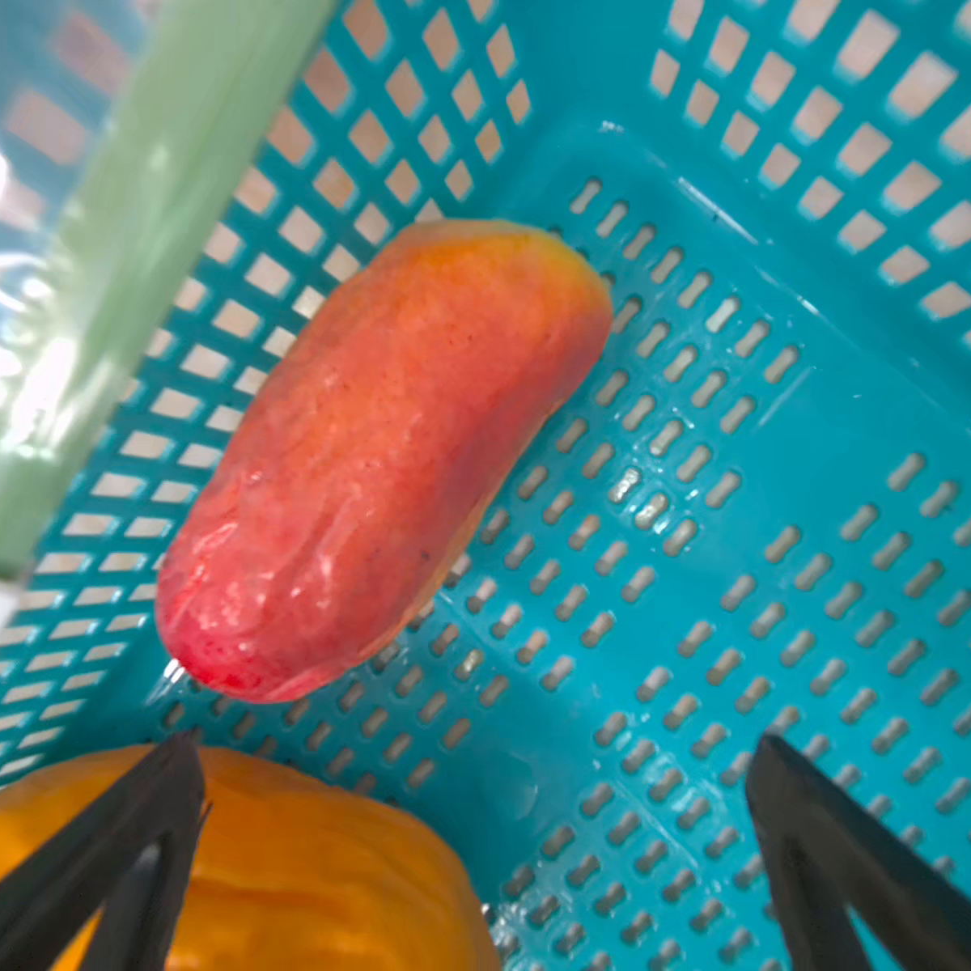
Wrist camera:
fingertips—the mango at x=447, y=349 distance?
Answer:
7 cm
